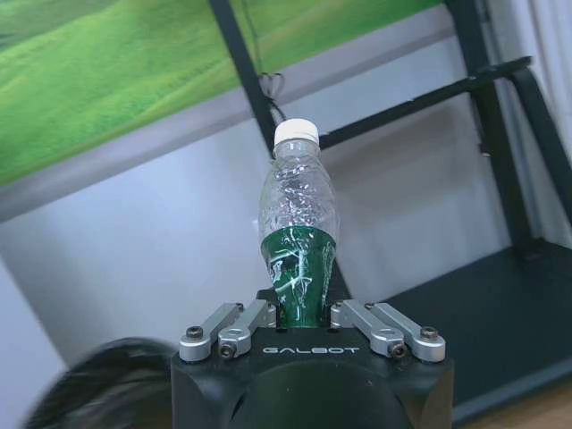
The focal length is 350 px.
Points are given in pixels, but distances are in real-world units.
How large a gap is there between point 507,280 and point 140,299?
986mm

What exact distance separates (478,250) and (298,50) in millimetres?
768

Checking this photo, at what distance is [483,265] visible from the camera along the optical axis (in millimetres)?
970

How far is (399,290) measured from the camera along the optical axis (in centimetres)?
104.0

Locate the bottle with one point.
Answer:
(297, 215)

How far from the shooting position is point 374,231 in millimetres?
1004

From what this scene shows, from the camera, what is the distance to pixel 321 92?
3.016ft

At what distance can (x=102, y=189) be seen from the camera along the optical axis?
936 millimetres

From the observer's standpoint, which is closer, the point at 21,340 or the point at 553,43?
the point at 21,340

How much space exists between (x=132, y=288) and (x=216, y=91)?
0.596 metres

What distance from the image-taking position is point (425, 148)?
0.964m

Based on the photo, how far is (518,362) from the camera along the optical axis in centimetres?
64.4

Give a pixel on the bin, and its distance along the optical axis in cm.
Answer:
(99, 389), 36.3 cm

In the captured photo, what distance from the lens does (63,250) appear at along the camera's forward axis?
3.159ft

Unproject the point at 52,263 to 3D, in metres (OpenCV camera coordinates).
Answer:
(-0.638, 0.126, 0.968)

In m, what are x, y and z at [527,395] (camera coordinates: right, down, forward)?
(0.423, 0.305, 0.597)

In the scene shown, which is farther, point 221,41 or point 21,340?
point 221,41

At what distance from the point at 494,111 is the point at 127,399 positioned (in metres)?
0.940

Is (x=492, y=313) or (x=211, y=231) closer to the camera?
(x=492, y=313)
